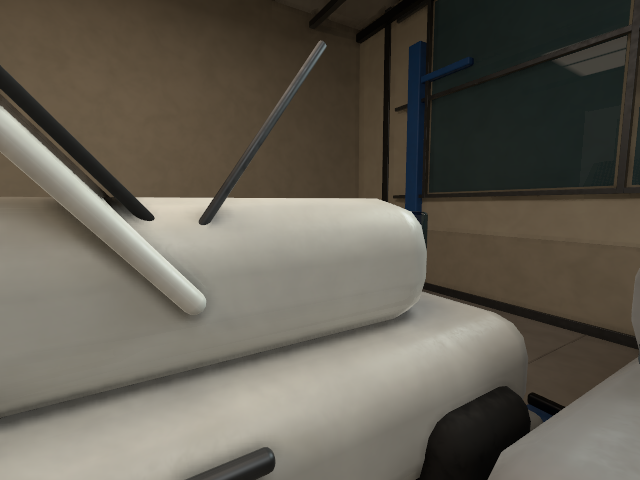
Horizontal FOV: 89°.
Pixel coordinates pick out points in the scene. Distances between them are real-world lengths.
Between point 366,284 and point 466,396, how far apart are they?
532mm

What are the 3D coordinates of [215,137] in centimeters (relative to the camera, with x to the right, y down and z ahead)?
(-145.2, -142.4, 450.8)

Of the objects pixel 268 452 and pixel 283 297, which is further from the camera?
pixel 283 297

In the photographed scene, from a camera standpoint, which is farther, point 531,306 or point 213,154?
point 213,154

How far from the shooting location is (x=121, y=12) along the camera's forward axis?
383.0 cm

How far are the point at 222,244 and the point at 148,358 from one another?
0.344m

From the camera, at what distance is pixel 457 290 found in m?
4.207

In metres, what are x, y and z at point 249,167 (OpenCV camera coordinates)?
(-1.042, -1.071, 4.796)

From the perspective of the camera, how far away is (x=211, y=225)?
0.918 meters

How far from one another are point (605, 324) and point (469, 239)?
1520 millimetres

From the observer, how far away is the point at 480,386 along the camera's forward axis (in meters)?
1.192

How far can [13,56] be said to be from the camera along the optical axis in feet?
11.127

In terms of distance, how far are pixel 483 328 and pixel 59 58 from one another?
482.0 cm

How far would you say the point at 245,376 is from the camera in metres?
0.926

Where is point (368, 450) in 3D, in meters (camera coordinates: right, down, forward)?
(0.138, 0.600, 0.925)

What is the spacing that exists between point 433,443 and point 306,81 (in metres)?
5.208

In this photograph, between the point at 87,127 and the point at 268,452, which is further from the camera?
the point at 87,127

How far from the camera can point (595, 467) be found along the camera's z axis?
1.861ft

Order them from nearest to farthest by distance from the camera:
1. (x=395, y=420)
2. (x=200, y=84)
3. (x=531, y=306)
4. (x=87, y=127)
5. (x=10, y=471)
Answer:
(x=10, y=471), (x=395, y=420), (x=531, y=306), (x=87, y=127), (x=200, y=84)

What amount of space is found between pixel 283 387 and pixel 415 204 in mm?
4077

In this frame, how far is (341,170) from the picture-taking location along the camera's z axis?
5639mm

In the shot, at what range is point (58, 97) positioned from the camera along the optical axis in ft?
11.836

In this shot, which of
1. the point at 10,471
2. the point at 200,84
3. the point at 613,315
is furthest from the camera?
the point at 200,84
